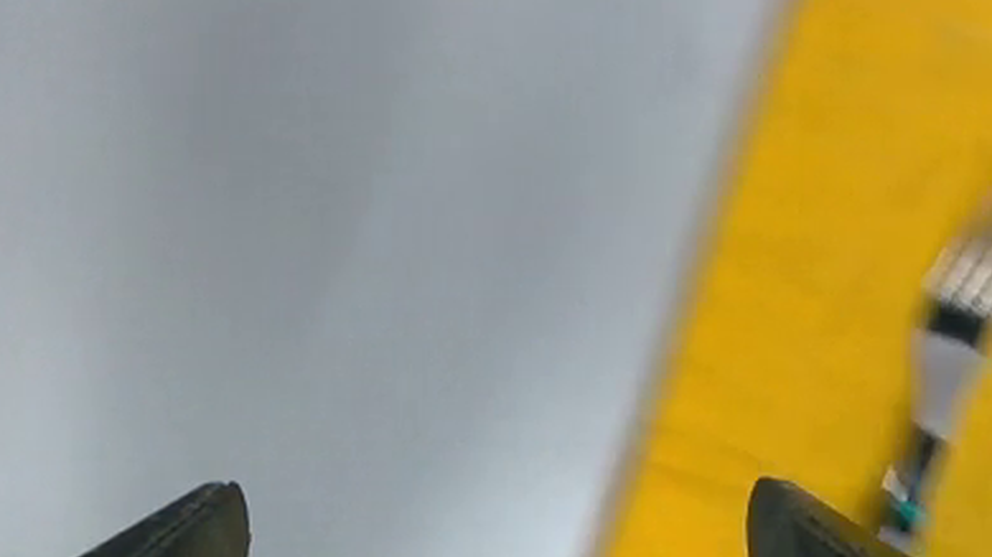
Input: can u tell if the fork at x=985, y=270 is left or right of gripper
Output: Right.
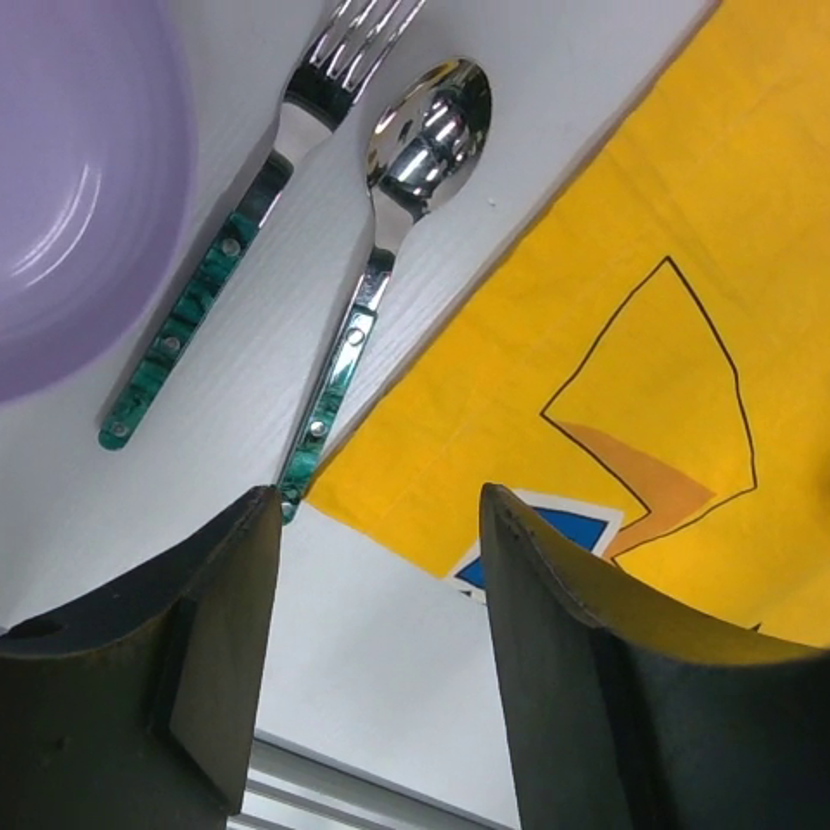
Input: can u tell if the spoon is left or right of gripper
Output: Right.
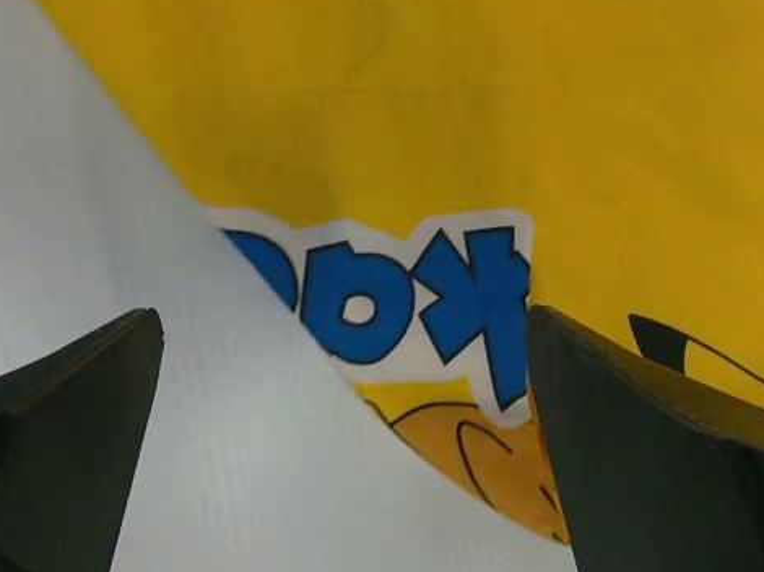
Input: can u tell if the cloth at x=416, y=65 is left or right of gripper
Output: Right.
